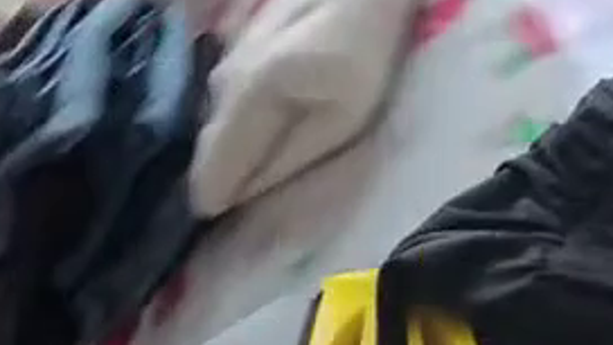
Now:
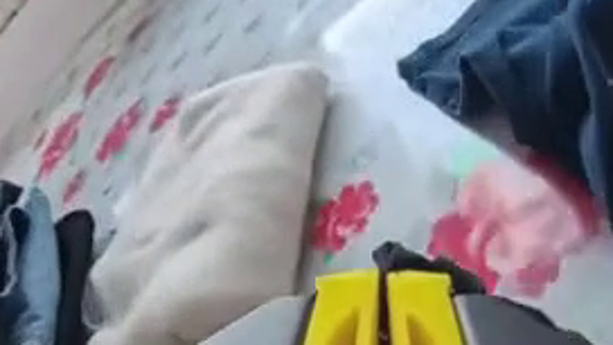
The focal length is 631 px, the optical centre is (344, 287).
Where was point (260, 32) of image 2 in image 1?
out of view
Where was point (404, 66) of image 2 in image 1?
out of view
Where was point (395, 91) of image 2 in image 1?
out of view
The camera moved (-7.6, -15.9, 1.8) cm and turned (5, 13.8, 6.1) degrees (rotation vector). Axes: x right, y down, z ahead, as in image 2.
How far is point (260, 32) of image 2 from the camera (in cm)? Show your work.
Same point in image 1: out of view, so can't triangulate
Depth ≈ 97.0 cm
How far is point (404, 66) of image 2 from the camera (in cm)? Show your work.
Same point in image 1: out of view, so can't triangulate
Depth ≈ 64.5 cm
